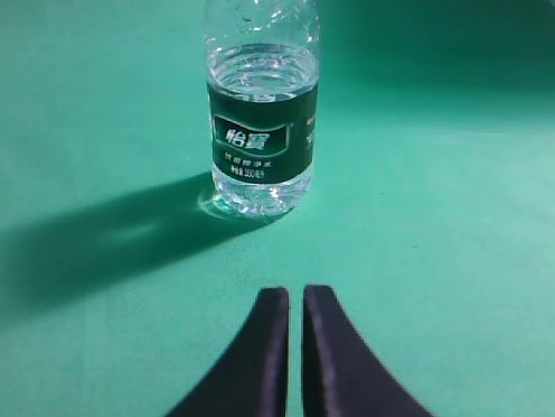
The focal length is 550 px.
farther target (the surface at (396, 185), the surface at (404, 265)) ... surface at (396, 185)
camera range to the surface at (63, 54) (meters) ... 0.49
farther one between the surface at (33, 163) and the surface at (203, 299) ... surface at (33, 163)
range to the surface at (433, 155) (meters) ... 0.38
the surface at (147, 144) z distance from camera (meters) ... 0.39
true distance the surface at (396, 185) to the surface at (63, 54) (meters) ... 0.32
